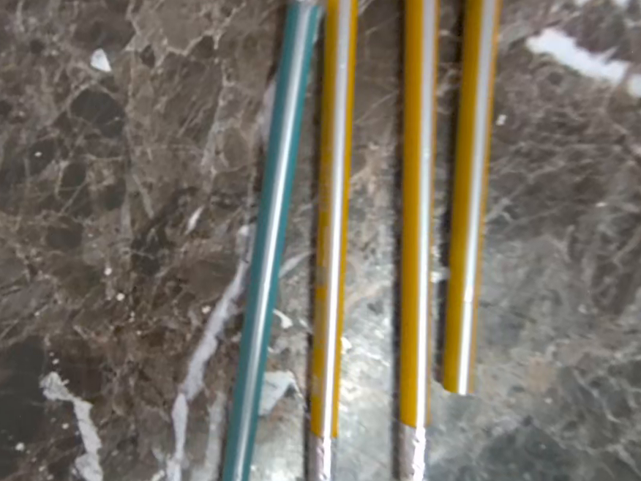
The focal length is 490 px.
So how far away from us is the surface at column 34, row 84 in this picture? 11.0cm or so.
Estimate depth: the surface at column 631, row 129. 15.3cm.
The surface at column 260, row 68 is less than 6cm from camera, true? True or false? false
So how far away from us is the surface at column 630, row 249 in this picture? It's about 15.6cm away.
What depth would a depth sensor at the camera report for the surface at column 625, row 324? The surface at column 625, row 324 sits about 15.8cm away.
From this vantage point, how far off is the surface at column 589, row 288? Looks like 15.4cm.
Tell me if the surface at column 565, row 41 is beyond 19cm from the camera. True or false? false
